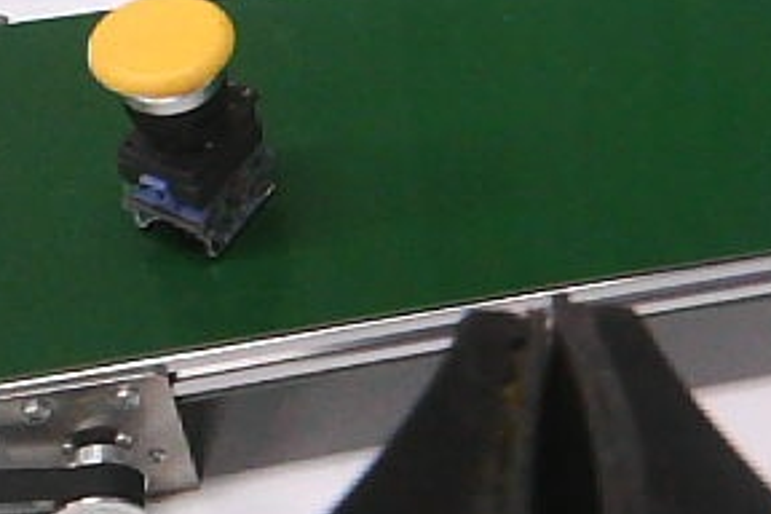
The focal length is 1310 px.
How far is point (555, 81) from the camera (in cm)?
44.8
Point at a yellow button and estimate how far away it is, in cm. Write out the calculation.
Position in the image: (167, 44)
Edges: (89, 45), (234, 45)
Apparent size = 234 - 89 = 145 px
Actual size ≈ 3.7 cm
Distance = focal length × actual size / apparent size = 1310 × 3.7 / 145 = 33.4 cm
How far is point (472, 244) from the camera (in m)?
0.400
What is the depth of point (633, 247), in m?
0.400
